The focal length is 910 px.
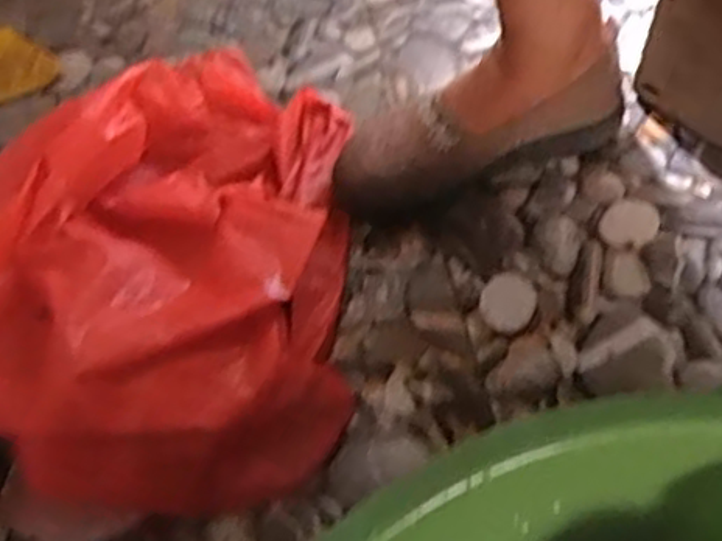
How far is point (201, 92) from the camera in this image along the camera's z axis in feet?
2.302

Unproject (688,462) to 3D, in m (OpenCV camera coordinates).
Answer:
(0.154, 0.090, 0.431)

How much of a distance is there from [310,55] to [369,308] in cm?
26.5

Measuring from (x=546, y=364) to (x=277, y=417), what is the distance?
0.185 meters

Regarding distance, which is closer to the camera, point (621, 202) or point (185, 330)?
point (185, 330)

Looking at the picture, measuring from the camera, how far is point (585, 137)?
725mm

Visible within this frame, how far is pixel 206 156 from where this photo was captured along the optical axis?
2.290 ft

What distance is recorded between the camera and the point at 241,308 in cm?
60.4

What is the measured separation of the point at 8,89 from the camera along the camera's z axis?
0.786 meters

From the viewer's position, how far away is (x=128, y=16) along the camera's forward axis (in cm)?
83.2

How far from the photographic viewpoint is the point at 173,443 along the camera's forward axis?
540mm

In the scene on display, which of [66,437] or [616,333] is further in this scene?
[616,333]

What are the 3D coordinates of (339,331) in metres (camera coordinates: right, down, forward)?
(-0.015, 0.043, 0.636)

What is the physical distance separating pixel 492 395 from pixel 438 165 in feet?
0.554

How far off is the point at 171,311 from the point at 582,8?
339mm

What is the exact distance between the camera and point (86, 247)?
59.5 cm

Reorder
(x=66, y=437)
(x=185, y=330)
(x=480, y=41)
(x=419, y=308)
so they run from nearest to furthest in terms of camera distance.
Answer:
(x=66, y=437)
(x=185, y=330)
(x=419, y=308)
(x=480, y=41)

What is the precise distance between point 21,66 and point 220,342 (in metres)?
0.377

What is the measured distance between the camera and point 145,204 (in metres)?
0.662

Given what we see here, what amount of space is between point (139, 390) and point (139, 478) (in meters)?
0.050

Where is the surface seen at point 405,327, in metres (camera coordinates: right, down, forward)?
(0.031, 0.040, 0.642)

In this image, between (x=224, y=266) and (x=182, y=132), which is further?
(x=182, y=132)

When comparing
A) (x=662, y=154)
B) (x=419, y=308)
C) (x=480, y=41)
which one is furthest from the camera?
(x=480, y=41)
